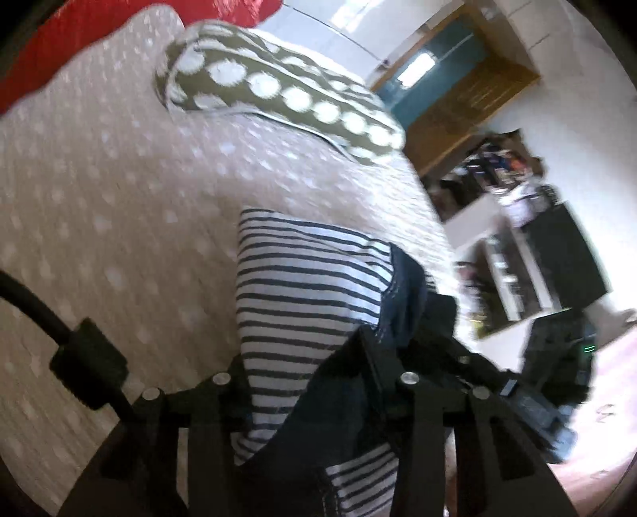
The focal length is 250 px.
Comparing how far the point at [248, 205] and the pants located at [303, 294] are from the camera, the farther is the point at [248, 205].
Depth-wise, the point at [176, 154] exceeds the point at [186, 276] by 4.3 centimetres.
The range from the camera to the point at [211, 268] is 16.8 centimetres.
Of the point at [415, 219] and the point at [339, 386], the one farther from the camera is the point at [415, 219].
